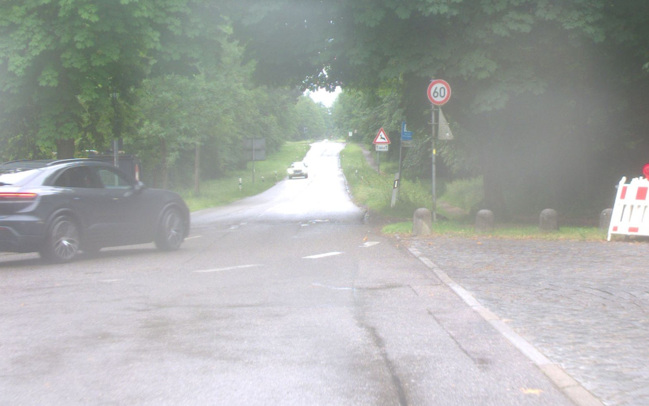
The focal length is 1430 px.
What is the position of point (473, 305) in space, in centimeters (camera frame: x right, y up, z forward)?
(152, -104, 1461)

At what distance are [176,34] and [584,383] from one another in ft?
98.2

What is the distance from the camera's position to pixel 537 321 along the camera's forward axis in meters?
13.2

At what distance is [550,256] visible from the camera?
21.5 m

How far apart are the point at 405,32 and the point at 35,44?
9011 mm

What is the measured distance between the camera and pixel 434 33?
116 ft

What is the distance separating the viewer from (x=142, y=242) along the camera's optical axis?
23770 mm

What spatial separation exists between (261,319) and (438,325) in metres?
1.67

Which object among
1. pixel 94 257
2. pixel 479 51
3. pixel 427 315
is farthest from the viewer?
pixel 479 51

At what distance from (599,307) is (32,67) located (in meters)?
22.7

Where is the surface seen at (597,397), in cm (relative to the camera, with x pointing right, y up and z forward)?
(166, -117, 871)

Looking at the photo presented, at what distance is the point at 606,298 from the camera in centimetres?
1533

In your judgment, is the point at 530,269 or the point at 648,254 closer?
the point at 530,269

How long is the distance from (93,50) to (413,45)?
811cm

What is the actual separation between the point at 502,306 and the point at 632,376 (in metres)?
4.93

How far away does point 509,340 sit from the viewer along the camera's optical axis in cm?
1175

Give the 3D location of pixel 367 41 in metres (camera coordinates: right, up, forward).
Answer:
(1.08, 4.02, 35.86)

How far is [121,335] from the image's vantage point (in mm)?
12443

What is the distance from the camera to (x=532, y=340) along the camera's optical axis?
11.5m

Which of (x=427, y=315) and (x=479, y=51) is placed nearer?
(x=427, y=315)

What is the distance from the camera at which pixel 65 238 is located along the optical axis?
72.7 ft

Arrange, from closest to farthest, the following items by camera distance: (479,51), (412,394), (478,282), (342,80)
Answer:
(412,394) < (478,282) < (479,51) < (342,80)

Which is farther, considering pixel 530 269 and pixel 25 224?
pixel 25 224
